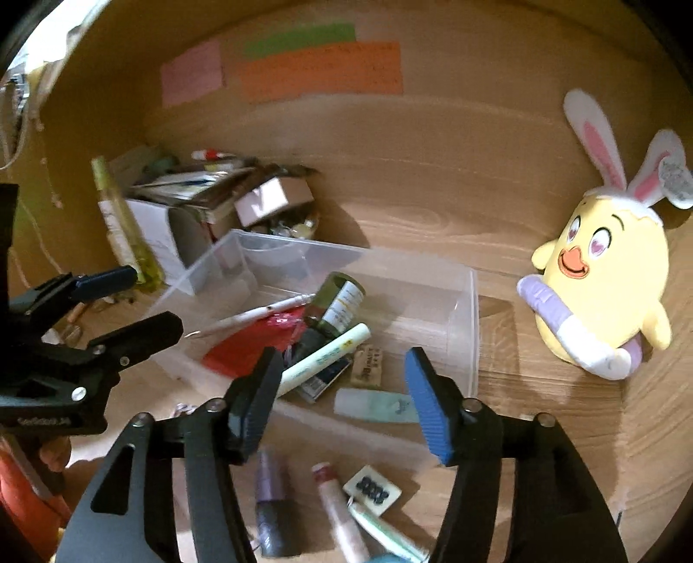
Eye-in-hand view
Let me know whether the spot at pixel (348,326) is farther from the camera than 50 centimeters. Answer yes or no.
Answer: No.
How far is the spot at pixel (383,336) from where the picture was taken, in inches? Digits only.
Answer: 10.2
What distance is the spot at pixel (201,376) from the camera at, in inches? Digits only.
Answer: 6.4
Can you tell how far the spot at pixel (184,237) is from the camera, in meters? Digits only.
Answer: 0.274
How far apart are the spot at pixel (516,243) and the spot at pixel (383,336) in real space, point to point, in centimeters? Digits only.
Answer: 20.9
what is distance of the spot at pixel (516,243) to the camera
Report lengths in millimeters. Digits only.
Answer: 283
